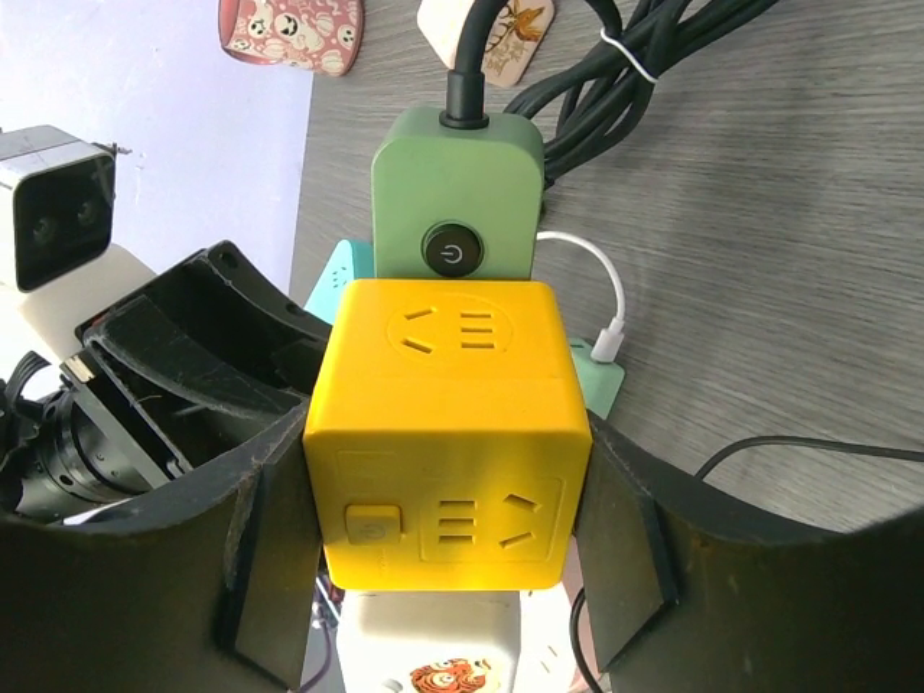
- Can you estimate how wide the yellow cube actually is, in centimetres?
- 5.6 centimeters
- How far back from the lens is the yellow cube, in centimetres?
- 10.9 centimeters
